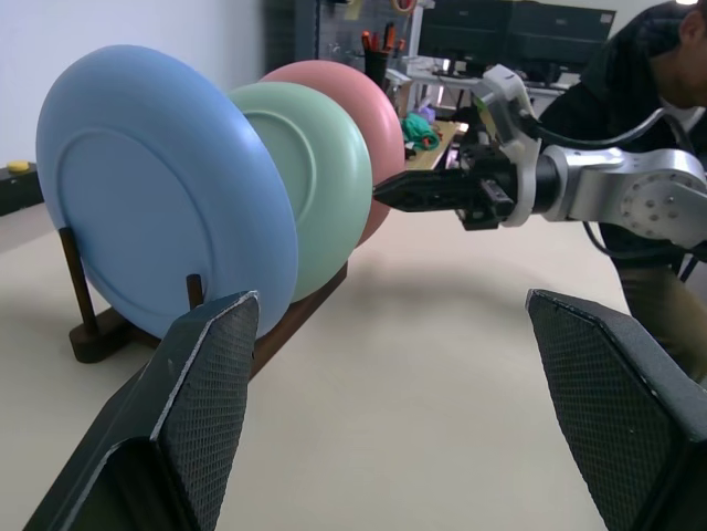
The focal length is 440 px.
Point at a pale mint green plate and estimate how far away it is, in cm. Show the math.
Position in the image: (315, 144)
Edges: (286, 83), (342, 264)
Span in the image = sqrt((342 - 286)^2 + (264 - 83)^2) = 189 px
Real span: about 12.2 cm
Depth = focal length * real span / span in the image = 440 * 12.2 / 189 = 28.4 cm
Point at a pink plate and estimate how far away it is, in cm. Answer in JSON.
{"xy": [335, 80], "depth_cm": 34.2}
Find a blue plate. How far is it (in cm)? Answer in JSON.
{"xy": [160, 176], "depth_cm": 21.0}
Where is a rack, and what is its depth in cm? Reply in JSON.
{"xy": [102, 334], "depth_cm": 28.9}
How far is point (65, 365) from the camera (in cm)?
28.2
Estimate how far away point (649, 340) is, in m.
0.073
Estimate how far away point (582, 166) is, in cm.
33.2
